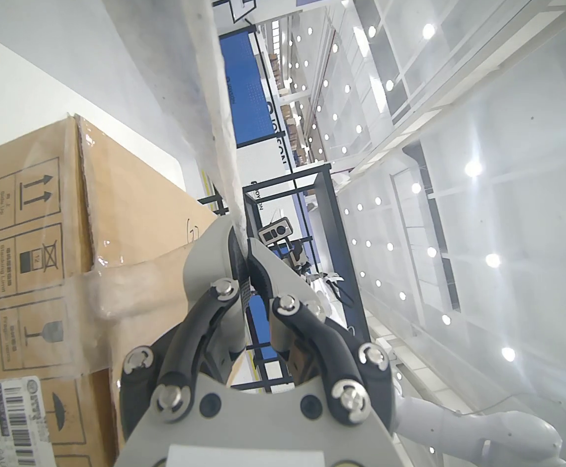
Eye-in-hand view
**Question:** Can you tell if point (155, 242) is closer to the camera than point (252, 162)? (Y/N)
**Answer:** Y

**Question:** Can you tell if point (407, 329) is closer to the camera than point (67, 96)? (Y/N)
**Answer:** N

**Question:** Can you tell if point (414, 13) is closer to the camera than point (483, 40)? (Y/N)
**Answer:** N

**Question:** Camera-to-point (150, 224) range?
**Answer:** ~17 cm

